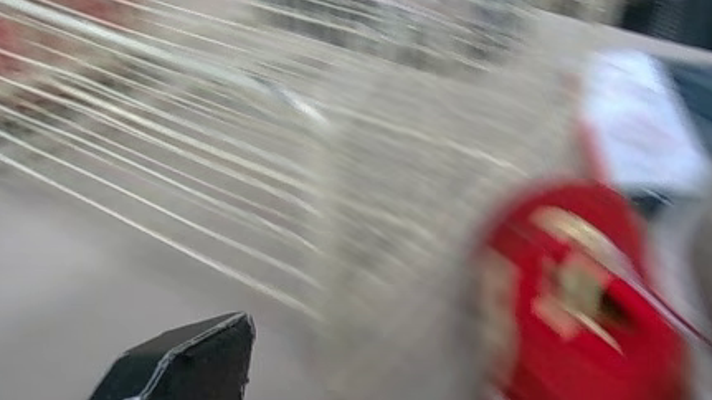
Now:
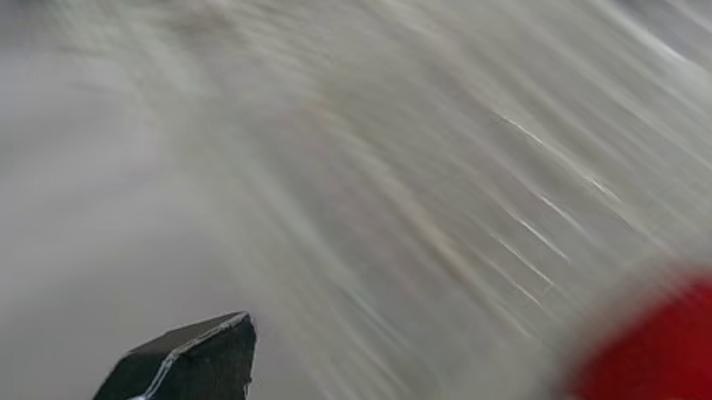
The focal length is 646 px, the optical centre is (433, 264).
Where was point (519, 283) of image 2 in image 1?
[404, 240]
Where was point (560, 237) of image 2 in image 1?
[431, 208]
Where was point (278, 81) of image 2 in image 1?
[165, 153]
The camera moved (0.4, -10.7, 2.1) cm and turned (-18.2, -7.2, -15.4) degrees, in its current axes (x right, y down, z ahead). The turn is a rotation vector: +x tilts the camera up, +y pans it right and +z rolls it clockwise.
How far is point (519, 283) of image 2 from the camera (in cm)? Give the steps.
In image 1: (404, 240)
Lens distortion: small
Corrected for the turn = (404, 240) rotated by (18.2, 7.2, 15.4) degrees = (523, 30)
Shift in y = 30 − 283 = -253 px
Pixels from centre = 30 − 264 = -234 px
Depth = (focal length × move down − pixels from centre × move ahead) ÷ shift = (646 × (-10.7) − (-234) × 2.1) ÷ (-253) = (-6912.2 − (-491.4)) ÷ (-253) = -6420.8 ÷ (-253) = 25.4 cm
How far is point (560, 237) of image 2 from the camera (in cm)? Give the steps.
In image 1: (431, 208)
Lens distortion: small
Corrected for the turn = (431, 208) rotated by (18.2, 7.2, 15.4) degrees = (561, 2)
Shift in y = 2 − 237 = -235 px
Pixels from centre = 2 − 264 = -262 px
Depth = (focal length × move down − pixels from centre × move ahead) ÷ shift = (646 × (-10.7) − (-262) × 2.1) ÷ (-235) = (-6912.2 − (-550.2)) ÷ (-235) = -6362 ÷ (-235) = 27.1 cm
